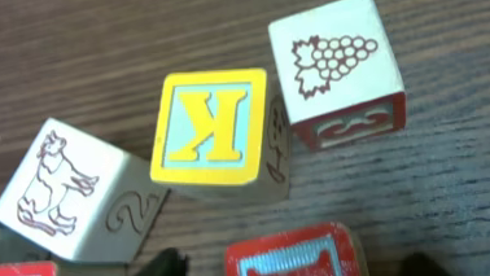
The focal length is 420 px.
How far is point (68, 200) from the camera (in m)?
0.109
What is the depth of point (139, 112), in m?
0.149
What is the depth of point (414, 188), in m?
0.122
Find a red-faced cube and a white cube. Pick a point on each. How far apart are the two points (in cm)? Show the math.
Red-faced cube: at (342, 88), depth ≈ 10.5 cm
White cube: at (81, 200), depth ≈ 10.9 cm
Offset across the image ≈ 7.4 cm
Depth offset = 10.9 - 10.5 = 0.4 cm
Straight-line distance = √(offset across the image² + depth offset²) = √(7.4² + 0.4²) = 7.4 cm
